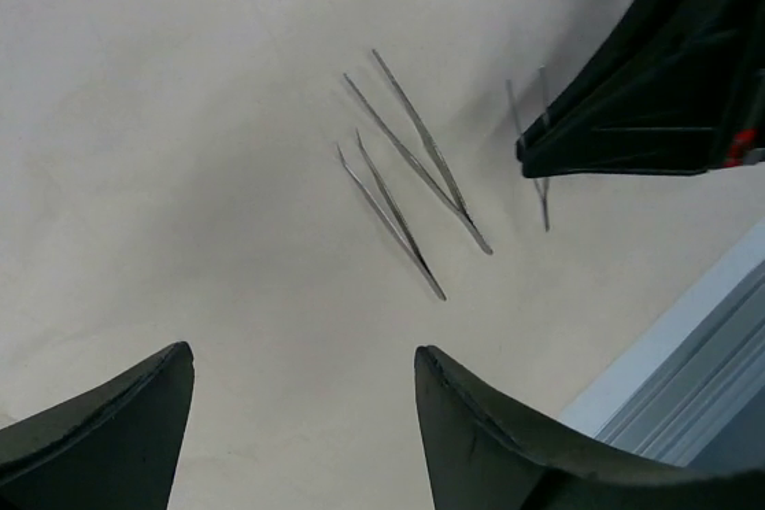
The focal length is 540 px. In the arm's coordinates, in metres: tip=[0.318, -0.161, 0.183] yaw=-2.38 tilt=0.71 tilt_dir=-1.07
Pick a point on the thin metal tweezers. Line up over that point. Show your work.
Thin metal tweezers: pixel (401, 232)
Spot straight below the gripper: (255, 266)
Offset right in the picture ≈ 0.087 m
Offset up in the picture ≈ 0.018 m
Picture right, in the arm's axes = (cos(yaw), sin(yaw)) = (cos(-2.38), sin(-2.38)) = (-0.724, -0.690)
Picture up, in the arm's axes = (-sin(yaw), cos(yaw)) = (0.690, -0.724)
Move = offset right × picture right + offset up × picture up = 0.087 × (-0.724, -0.690) + 0.018 × (0.690, -0.724) = (-0.051, -0.073) m
Goal = tip + move = (0.318, -0.161) + (-0.051, -0.073) = (0.267, -0.234) m
Distance to move = √((-0.051)² + (-0.073)²) = 0.089 m
Lined up already (within 0.02 m)? 0.089 ≥ 0.02, so no
